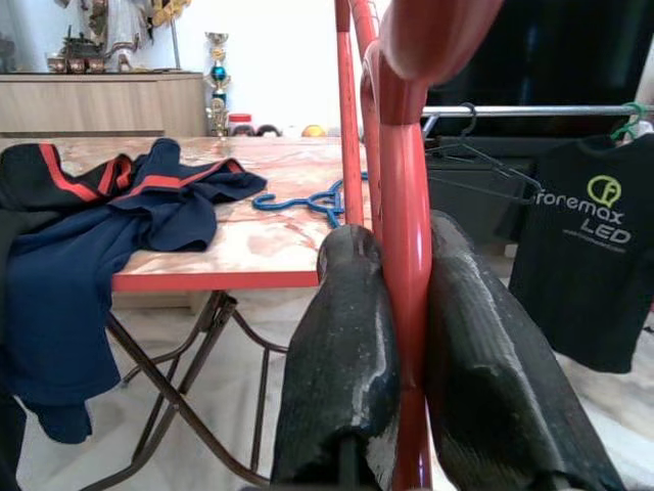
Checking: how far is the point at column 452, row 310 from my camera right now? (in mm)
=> Close to 62 mm.
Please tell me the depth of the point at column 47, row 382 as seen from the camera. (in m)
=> Around 0.358 m.
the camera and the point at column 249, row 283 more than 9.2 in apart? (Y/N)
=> Y
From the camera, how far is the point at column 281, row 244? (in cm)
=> Estimated at 42.5 cm.
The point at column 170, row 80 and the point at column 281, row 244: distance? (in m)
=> roughly 1.125 m
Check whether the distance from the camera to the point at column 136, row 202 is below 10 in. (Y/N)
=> N
